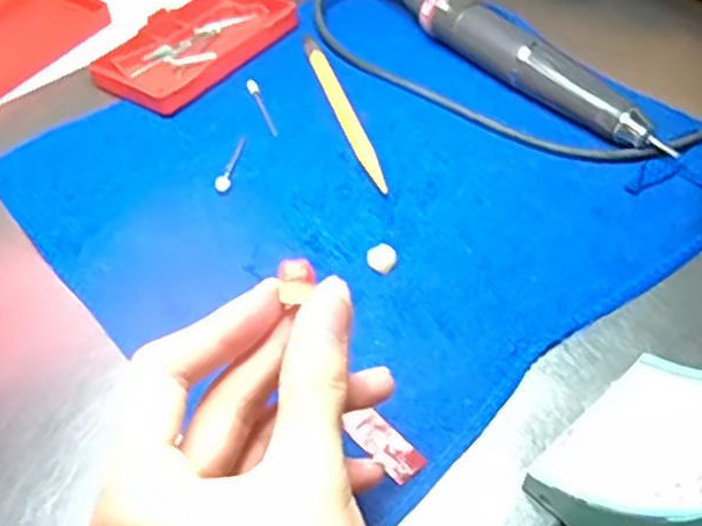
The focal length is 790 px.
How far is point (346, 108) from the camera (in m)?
0.414
